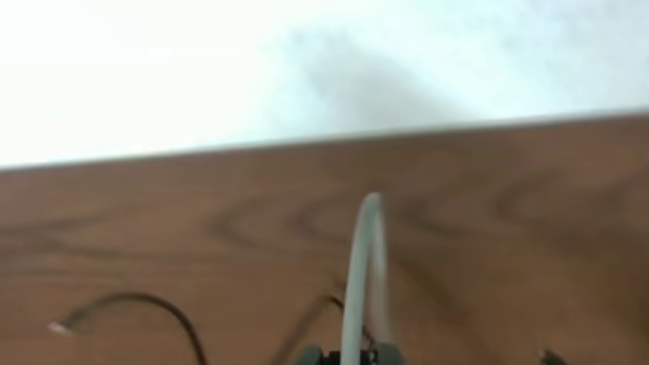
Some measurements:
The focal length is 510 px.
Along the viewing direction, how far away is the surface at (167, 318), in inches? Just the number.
19.2

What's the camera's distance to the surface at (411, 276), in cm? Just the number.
47.5

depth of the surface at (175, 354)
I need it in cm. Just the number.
46.7

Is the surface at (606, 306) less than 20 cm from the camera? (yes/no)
No

